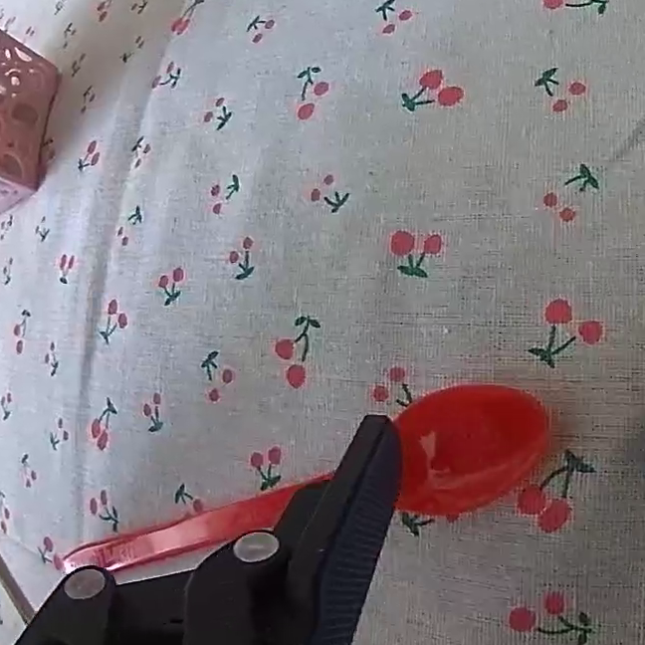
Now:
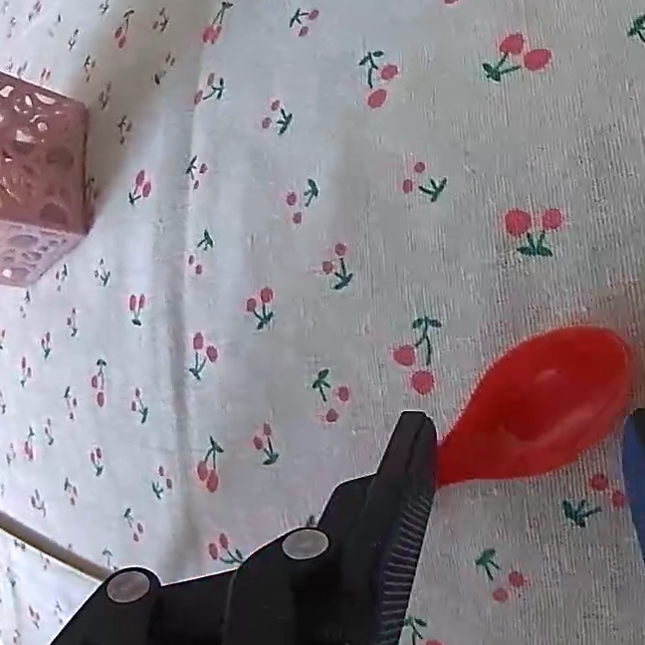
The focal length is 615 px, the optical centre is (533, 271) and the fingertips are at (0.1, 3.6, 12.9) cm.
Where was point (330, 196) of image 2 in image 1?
[248, 194]
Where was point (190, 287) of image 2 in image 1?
[115, 256]
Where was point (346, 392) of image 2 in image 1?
[230, 375]
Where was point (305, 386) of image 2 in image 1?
[195, 364]
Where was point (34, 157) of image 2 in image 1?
[2, 109]
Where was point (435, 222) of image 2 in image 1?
[332, 231]
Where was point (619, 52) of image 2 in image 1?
[524, 100]
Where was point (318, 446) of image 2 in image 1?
[198, 421]
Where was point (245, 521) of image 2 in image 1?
[126, 481]
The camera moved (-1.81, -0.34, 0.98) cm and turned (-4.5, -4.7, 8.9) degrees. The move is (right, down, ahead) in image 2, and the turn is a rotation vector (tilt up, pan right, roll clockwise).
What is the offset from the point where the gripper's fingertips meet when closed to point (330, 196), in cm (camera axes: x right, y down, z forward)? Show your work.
Match in image 1: (248, 194)
Lens distortion: too large to triangulate
Estimated depth ~ 16.0 cm
Right of the camera ~ -5.5 cm
Down from the camera ~ -2.0 cm
Offset = (right, down, depth) - fingertips = (-5.5, -2.0, 16.0) - (0.1, 3.6, 12.9) = (-5.6, -5.6, 3.1) cm
Between the fingers? no
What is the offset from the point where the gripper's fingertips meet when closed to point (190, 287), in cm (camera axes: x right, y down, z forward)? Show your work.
Match in image 1: (115, 256)
Lens distortion: too large to triangulate
Estimated depth ~ 17.7 cm
Right of the camera ~ -11.1 cm
Down from the camera ~ 0.5 cm
Offset = (right, down, depth) - fingertips = (-11.1, 0.5, 17.7) - (0.1, 3.6, 12.9) = (-11.2, -3.1, 4.8) cm
Between the fingers? no
